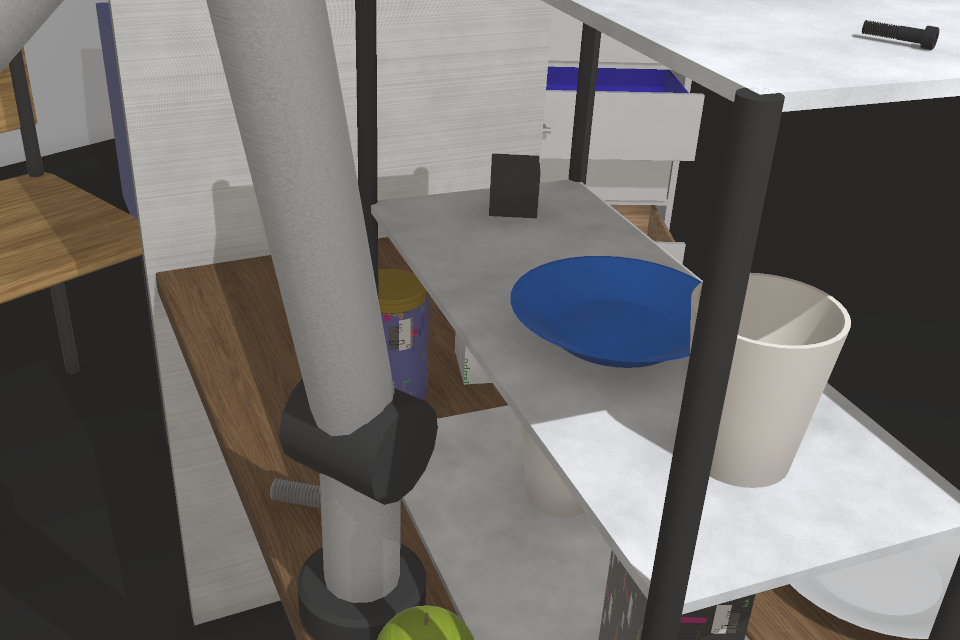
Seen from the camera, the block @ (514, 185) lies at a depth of 0.842 m.
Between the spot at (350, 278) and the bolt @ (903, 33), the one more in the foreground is the bolt @ (903, 33).
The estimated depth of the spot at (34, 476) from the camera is 1.886 m.
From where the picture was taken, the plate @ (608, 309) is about 0.713 m away.
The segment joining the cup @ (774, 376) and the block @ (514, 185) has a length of 0.386 m.
